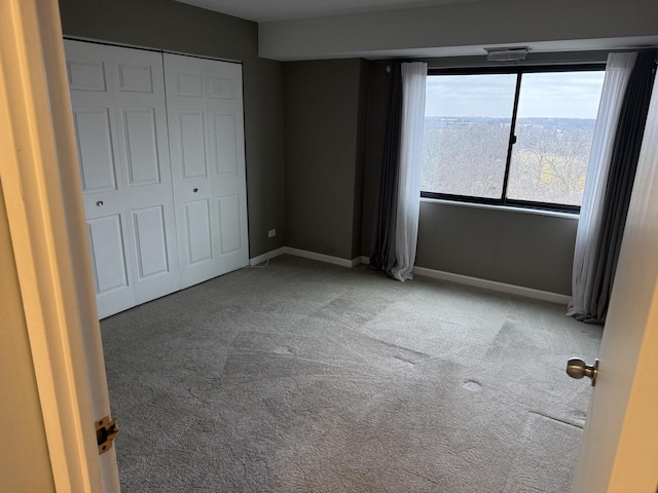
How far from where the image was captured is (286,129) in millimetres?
4922

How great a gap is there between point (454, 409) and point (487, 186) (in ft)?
7.81

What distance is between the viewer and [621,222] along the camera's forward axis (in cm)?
342

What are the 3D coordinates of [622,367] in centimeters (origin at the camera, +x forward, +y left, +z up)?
(73, -48, -20)

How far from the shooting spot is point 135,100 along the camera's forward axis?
11.2 ft

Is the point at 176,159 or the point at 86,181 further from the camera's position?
the point at 176,159

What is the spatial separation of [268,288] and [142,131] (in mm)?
1741

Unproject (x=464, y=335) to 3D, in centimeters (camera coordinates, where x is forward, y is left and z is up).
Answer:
(338, -103, -68)

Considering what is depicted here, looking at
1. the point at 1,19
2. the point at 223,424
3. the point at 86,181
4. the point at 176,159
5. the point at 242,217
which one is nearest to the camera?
the point at 1,19

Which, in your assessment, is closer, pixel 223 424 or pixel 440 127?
pixel 223 424

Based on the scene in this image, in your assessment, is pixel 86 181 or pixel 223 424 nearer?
pixel 223 424

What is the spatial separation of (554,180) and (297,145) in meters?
2.59

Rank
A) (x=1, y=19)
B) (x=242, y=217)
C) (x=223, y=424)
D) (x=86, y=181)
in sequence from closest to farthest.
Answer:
1. (x=1, y=19)
2. (x=223, y=424)
3. (x=86, y=181)
4. (x=242, y=217)

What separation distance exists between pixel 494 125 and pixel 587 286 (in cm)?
160

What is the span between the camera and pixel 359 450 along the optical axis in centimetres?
218

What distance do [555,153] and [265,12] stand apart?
2790 millimetres

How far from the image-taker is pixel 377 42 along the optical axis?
3.72 metres

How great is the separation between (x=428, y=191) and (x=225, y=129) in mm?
2081

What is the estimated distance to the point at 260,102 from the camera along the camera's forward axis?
179 inches

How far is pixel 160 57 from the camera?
11.5ft

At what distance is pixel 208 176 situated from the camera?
13.6 feet

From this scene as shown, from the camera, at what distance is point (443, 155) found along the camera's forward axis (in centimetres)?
434

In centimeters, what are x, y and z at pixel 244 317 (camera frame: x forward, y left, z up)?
(359, 69, -58)
